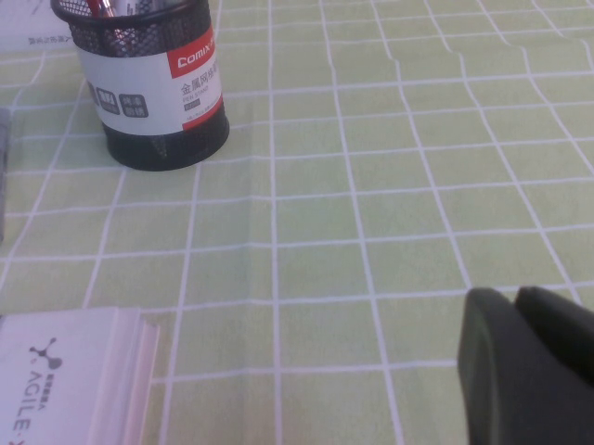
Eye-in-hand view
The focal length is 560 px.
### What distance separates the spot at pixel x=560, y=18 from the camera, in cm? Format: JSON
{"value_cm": 48.1}

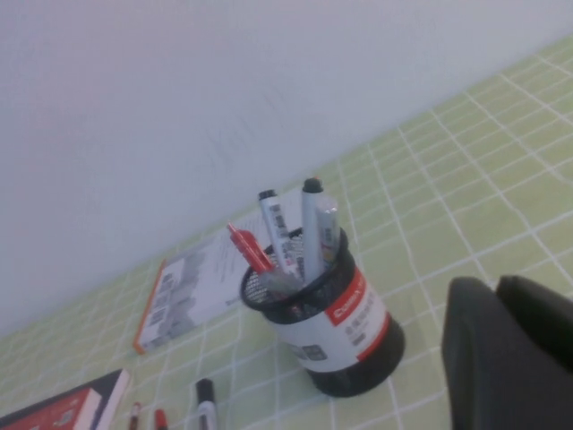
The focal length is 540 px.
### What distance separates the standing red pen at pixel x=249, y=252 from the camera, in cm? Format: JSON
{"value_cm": 41.0}

